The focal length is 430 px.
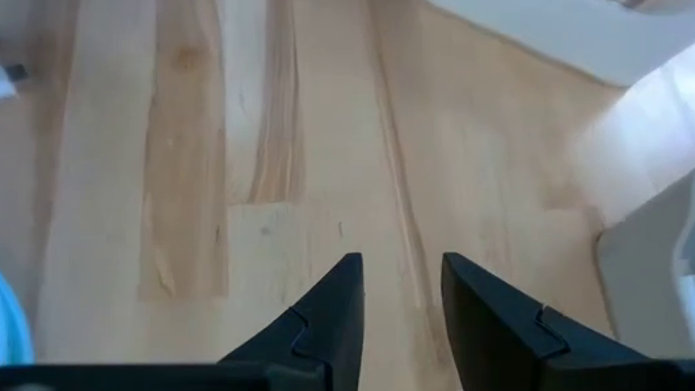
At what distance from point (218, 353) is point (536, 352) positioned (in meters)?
0.180

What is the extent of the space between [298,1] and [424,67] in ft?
0.314

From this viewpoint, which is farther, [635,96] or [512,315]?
[635,96]

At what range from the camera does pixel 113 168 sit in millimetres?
238

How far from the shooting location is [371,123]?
262 mm

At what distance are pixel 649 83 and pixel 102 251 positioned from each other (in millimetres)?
366

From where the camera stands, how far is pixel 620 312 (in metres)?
0.220

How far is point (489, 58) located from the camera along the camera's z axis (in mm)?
289

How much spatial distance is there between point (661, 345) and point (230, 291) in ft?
0.689

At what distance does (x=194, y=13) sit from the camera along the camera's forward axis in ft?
0.922

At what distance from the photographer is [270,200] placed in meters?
0.239

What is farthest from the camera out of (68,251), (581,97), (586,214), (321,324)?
(581,97)

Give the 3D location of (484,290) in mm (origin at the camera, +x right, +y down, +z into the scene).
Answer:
(28, 19, 84)

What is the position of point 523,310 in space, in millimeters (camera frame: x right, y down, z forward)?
(32, 21, 74)

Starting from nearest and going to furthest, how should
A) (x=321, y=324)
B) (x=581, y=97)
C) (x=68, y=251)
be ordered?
(x=321, y=324)
(x=68, y=251)
(x=581, y=97)

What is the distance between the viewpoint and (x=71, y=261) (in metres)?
0.218

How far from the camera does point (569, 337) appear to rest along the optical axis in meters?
0.064

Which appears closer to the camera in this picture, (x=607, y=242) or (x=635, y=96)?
(x=607, y=242)

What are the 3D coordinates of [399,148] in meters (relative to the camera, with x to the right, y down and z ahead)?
(0.031, -0.028, 0.257)

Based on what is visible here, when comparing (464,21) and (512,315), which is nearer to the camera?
(512,315)

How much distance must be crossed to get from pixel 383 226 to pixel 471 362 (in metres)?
0.150

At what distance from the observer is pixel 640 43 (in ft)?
0.833

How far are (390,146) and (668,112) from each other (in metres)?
0.204
